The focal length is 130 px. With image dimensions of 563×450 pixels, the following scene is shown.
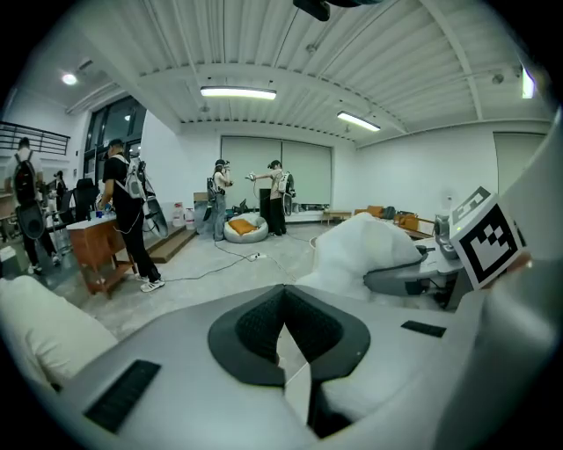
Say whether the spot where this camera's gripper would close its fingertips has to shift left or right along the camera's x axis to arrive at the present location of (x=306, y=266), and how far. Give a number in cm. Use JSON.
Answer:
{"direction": "right", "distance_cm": 31.4}

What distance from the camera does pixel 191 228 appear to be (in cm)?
293.4

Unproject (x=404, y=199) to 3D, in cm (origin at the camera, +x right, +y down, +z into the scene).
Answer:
(327.6, -57.0, 281.4)

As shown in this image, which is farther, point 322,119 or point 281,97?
point 322,119

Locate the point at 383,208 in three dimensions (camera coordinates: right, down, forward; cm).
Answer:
(295.2, -36.3, 334.8)

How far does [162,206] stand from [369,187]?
6221 mm

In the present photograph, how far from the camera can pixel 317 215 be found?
4.34 meters

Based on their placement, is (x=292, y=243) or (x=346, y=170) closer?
(x=292, y=243)

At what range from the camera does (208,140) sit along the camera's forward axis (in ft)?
9.81

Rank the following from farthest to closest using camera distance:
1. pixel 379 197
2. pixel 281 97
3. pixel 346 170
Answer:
pixel 346 170 > pixel 379 197 > pixel 281 97

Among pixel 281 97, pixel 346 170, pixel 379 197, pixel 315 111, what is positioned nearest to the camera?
pixel 281 97

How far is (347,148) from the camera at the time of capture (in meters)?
4.07

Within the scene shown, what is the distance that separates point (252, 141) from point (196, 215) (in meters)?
2.57

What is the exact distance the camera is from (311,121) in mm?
3067

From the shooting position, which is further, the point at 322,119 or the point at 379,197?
the point at 379,197

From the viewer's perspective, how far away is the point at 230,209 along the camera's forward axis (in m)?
3.69

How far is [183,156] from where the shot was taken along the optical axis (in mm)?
2889

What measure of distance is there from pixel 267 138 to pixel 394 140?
12.139 feet

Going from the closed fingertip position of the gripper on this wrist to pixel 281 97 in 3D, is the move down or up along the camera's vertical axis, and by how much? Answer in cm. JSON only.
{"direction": "up", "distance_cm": 255.4}

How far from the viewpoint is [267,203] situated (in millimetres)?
3102

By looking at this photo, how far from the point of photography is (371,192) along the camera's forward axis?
12.549 feet

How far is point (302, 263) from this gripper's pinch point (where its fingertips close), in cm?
177.9

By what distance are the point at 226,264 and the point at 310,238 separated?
5.836ft

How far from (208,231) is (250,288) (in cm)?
227.4

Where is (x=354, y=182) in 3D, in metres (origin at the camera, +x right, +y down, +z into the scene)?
(2.644, -1.414, 4.394)

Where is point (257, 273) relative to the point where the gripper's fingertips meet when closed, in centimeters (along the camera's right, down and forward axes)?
(-30.7, 58.2, 141.2)

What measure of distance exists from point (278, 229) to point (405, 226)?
9.676ft
